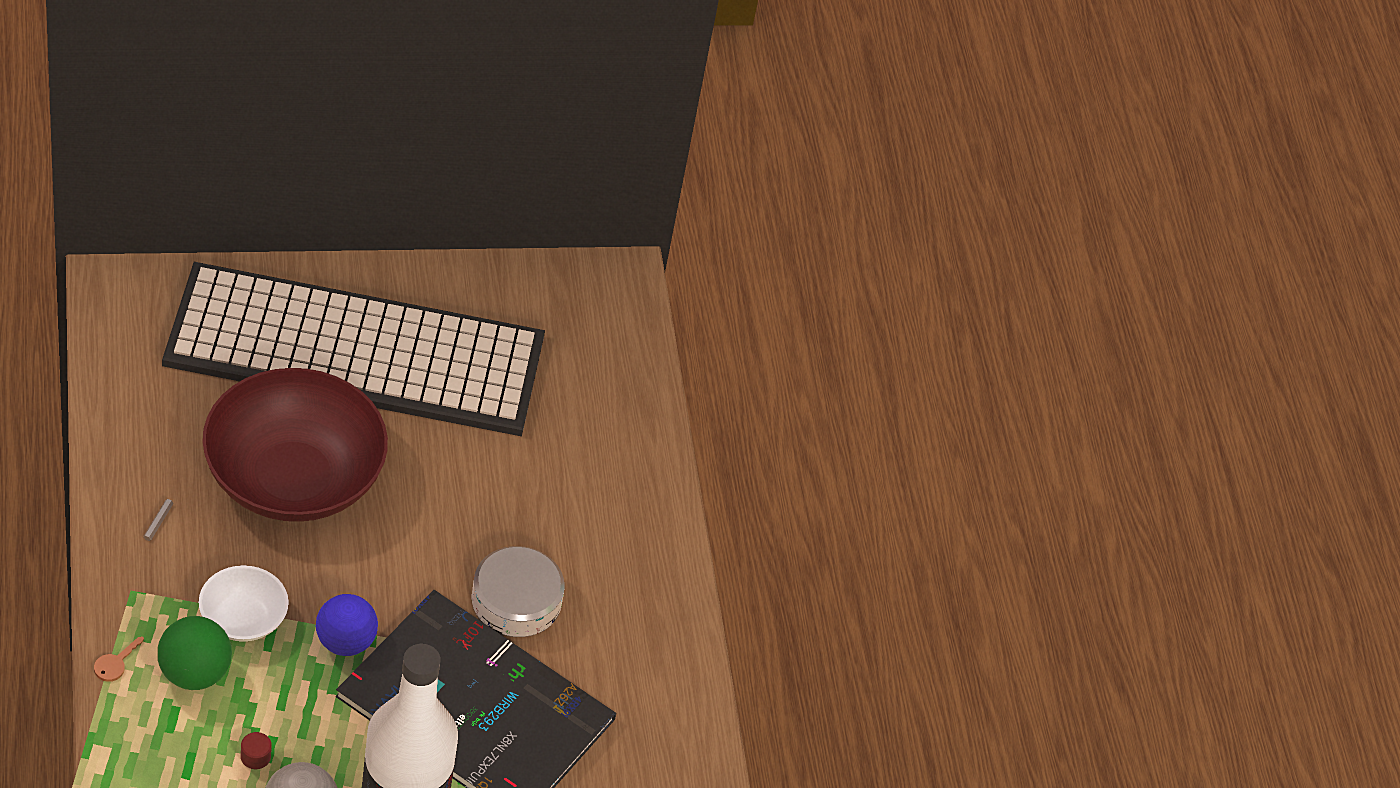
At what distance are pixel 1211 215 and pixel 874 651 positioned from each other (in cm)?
92.7

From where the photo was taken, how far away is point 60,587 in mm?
3741

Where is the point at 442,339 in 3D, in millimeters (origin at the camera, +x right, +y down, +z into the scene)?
(-256, -54, 3107)

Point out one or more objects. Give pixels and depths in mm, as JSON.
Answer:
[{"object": "ball", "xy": [194, 653], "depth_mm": 2790}]

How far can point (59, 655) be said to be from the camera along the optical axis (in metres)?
3.683

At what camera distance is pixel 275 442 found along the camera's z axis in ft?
9.898

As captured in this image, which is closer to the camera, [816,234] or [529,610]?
[529,610]

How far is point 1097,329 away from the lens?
422.1cm

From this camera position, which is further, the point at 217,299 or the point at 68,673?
the point at 68,673

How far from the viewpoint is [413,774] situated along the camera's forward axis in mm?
2601

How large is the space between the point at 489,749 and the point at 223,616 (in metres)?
0.281

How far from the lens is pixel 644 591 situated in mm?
2973

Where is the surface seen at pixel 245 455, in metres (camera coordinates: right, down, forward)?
(-0.436, 0.059, 3.000)

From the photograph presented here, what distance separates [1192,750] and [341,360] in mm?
1297

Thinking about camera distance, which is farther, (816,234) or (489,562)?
(816,234)

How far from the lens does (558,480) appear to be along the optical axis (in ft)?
9.976

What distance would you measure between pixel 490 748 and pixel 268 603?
255 millimetres

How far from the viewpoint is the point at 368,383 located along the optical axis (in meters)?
3.061
